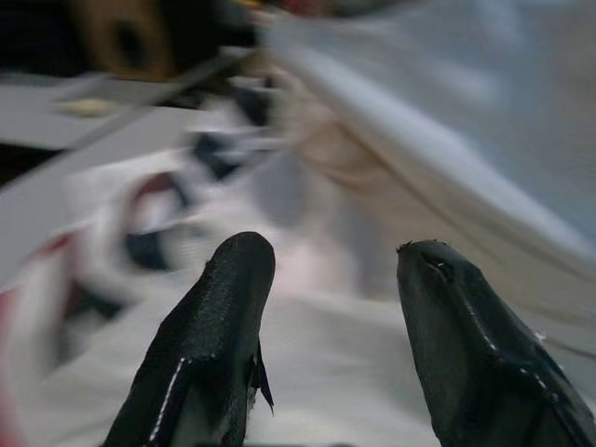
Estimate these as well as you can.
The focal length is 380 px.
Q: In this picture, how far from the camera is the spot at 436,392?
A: 7.6 centimeters
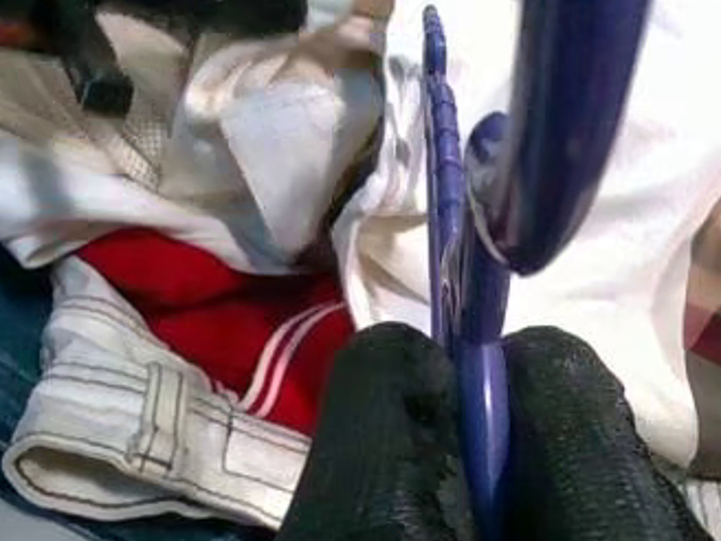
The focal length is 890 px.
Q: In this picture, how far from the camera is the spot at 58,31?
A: 23.8 centimeters
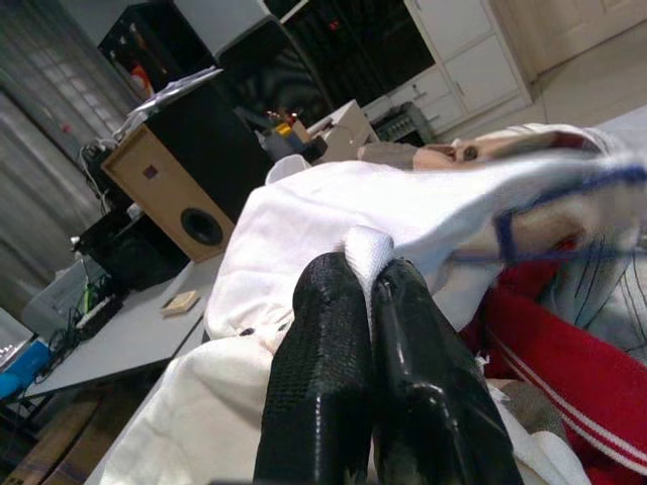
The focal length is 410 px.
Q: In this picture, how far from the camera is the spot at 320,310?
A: 6.9 centimeters
